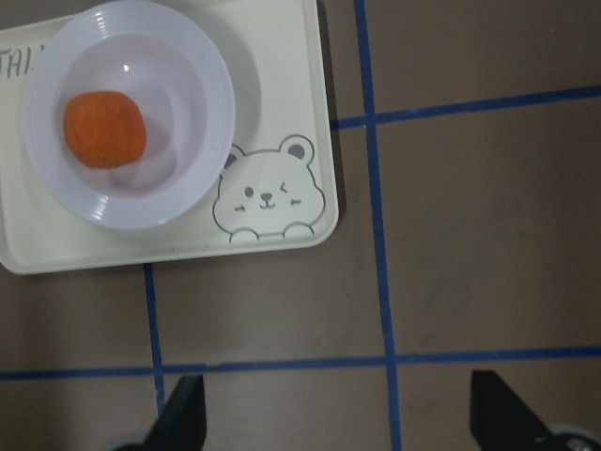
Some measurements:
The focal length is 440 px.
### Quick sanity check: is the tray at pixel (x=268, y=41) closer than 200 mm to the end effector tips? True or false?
False.

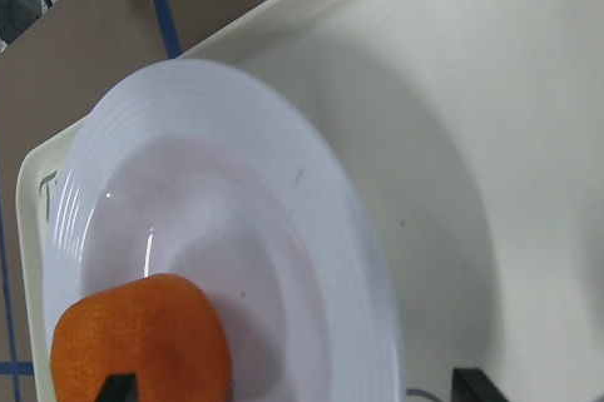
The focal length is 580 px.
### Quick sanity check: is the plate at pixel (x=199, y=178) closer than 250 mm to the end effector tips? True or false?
True.

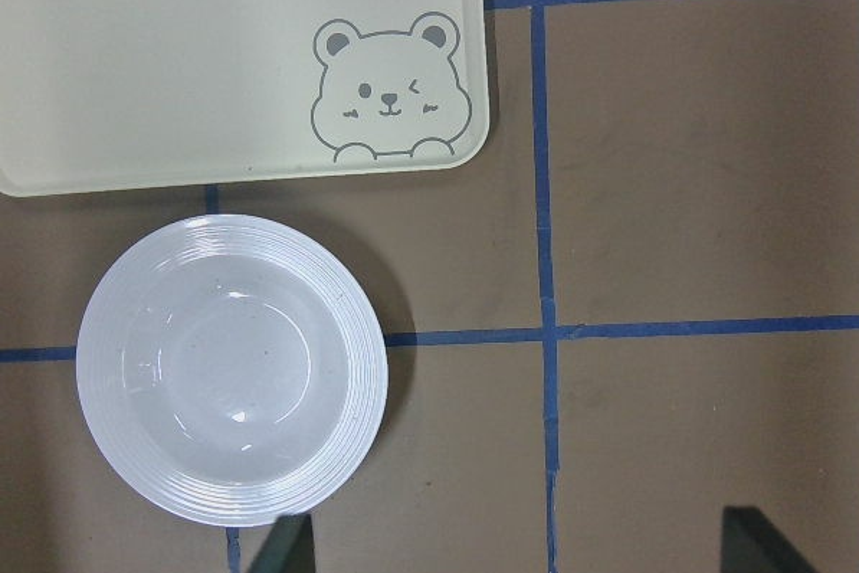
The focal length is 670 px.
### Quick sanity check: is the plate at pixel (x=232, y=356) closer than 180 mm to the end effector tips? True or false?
False.

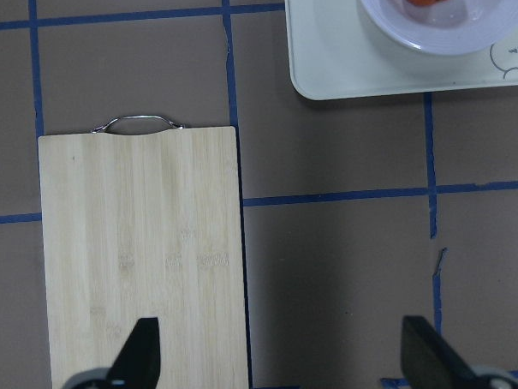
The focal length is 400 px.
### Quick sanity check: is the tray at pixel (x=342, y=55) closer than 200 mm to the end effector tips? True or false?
False.

